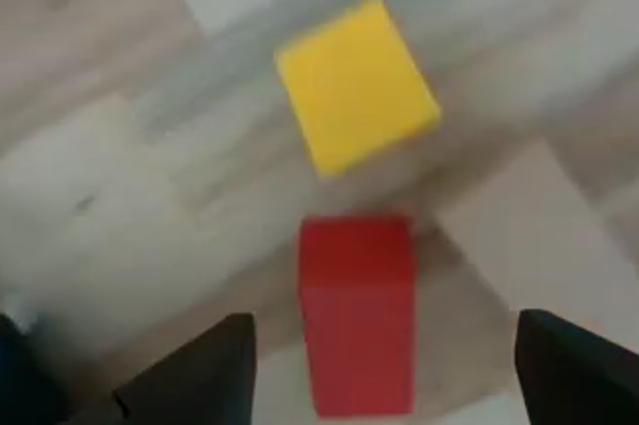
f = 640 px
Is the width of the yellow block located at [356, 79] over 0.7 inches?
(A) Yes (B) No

A

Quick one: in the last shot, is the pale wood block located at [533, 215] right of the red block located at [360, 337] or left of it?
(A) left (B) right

B

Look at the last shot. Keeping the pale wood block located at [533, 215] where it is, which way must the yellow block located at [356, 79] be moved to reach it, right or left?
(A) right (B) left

A

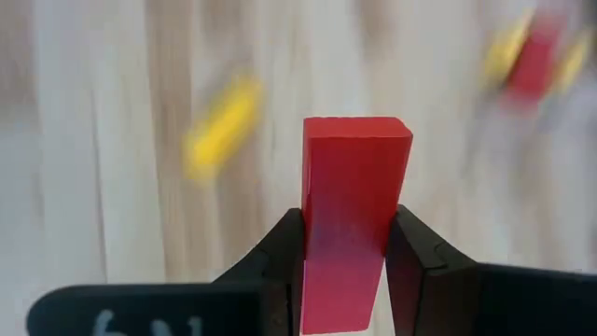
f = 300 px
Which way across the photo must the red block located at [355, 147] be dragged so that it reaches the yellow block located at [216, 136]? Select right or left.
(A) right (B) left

B

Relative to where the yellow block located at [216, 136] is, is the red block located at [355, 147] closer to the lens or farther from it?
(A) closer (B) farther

A

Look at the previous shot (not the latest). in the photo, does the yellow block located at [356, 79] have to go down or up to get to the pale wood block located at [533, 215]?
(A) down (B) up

A

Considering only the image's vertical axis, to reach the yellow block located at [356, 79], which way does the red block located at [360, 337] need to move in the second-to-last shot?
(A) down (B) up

B

